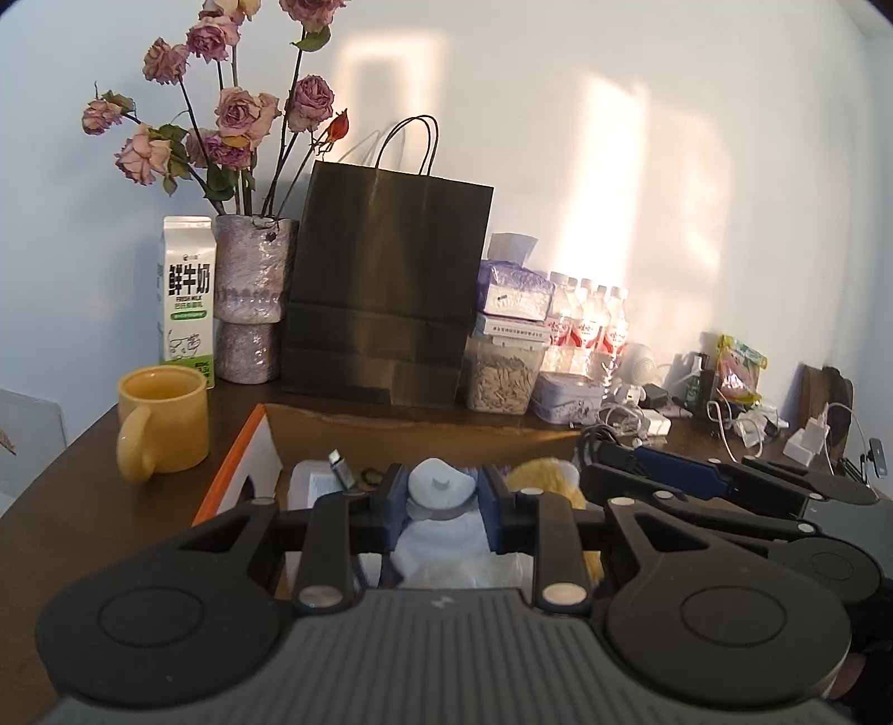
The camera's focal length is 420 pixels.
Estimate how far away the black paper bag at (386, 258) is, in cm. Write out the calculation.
Actual size ~ 25.3 cm
Edges: (296, 244), (477, 272)
Size in pixels = sqrt((477 - 296)**2 + (272 - 244)**2) = 183 px
Distance from the camera = focal length * actual size / size in pixels = 420 * 25.3 / 183 = 58.1 cm
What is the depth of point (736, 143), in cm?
67.8
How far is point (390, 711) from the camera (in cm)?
3.6
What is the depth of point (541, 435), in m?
0.417
